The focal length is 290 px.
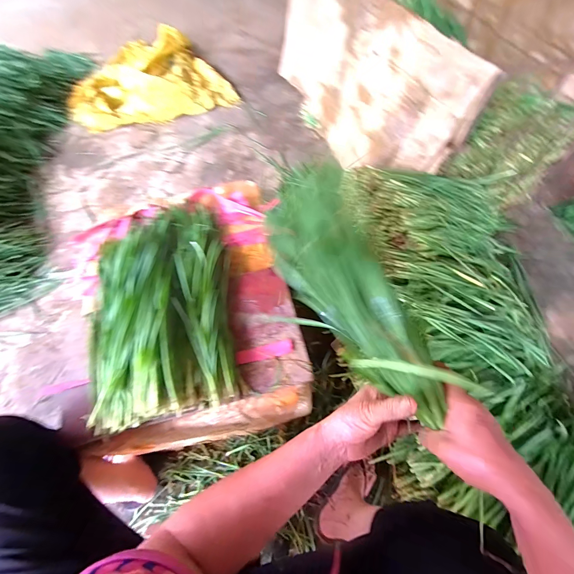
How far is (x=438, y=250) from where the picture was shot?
0.65m

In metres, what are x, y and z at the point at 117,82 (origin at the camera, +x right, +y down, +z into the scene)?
(-0.836, -1.010, 1.448)

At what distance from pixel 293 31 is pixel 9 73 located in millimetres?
1360

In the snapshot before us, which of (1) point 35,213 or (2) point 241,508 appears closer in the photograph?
(2) point 241,508

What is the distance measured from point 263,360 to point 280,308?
10.7cm

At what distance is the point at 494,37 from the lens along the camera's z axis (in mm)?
1011

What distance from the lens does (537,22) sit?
2.904 feet

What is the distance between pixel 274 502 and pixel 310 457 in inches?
2.16

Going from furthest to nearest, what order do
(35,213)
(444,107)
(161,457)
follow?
(35,213) → (161,457) → (444,107)

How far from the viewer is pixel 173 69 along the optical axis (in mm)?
1514

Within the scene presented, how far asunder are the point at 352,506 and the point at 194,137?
1.47 m

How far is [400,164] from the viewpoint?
78.0cm

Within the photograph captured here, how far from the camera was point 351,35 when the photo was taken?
0.82 metres

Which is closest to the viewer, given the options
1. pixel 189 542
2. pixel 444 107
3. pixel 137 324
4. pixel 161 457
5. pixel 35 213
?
pixel 189 542

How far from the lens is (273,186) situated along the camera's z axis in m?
1.17

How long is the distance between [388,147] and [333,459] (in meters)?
0.75

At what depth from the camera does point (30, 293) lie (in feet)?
3.30

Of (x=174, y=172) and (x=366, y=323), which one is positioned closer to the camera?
(x=366, y=323)

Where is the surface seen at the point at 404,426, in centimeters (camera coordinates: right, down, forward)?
(14.2, 16.9, 35.7)

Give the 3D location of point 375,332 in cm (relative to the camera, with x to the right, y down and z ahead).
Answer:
(10.5, 5.4, 35.1)

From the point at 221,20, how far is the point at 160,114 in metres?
0.99

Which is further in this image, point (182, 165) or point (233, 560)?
point (182, 165)

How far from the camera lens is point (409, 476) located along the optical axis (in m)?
0.64
